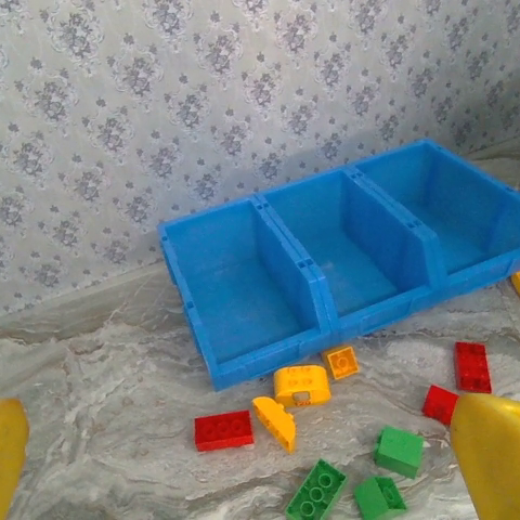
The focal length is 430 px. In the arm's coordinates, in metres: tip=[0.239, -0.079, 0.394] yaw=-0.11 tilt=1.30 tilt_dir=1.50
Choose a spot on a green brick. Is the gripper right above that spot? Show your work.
Green brick: pixel (400, 449)
Going straight down, the gripper lands: below the picture
Error right in the picture ≈ 0.115 m
Error up in the picture ≈ 0.145 m
Picture right, in the arm's axes = (cos(yaw), sin(yaw)) = (cos(-0.11), sin(-0.11)) = (0.994, -0.110)
Picture up, in the arm's axes = (-sin(yaw), cos(yaw)) = (0.110, 0.994)
Move = error right × picture right + error up × picture up = 0.115 × (0.994, -0.110) + 0.145 × (0.110, 0.994) = (0.130, 0.131) m
New position = tip + move = (0.239, -0.079) + (0.130, 0.131) = (0.369, 0.052) m
Distance to move = √(0.130² + 0.131²) = 0.185 m
Lined up (within 0.02 m)? 0.185 ≥ 0.02, so no
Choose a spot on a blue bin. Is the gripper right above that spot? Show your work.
Blue bin: pixel (294, 270)
Going straight down, the gripper lands: below the picture
Error right in the picture ≈ 0.033 m
Error up in the picture ≈ 0.346 m
Picture right, in the arm's axes = (cos(yaw), sin(yaw)) = (cos(-0.11), sin(-0.11)) = (0.994, -0.110)
Picture up, in the arm's axes = (-sin(yaw), cos(yaw)) = (0.110, 0.994)
Move = error right × picture right + error up × picture up = 0.033 × (0.994, -0.110) + 0.346 × (0.110, 0.994) = (0.071, 0.340) m
New position = tip + move = (0.239, -0.079) + (0.071, 0.340) = (0.310, 0.261) m
Distance to move = √(0.071² + 0.340²) = 0.347 m
Lined up (within 0.02 m)? 0.347 ≥ 0.02, so no
